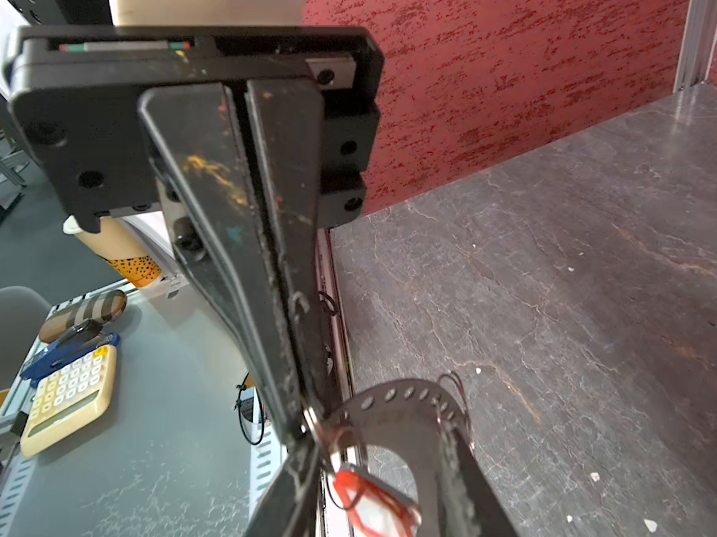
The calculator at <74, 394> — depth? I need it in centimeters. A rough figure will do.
61 centimeters.
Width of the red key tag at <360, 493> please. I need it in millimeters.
15 millimeters, roughly.
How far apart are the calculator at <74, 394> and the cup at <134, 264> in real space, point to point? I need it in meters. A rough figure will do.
Approximately 0.21 meters.
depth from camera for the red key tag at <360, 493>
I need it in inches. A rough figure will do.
4 inches or so.
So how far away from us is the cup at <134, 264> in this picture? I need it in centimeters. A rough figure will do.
Maybe 73 centimeters.
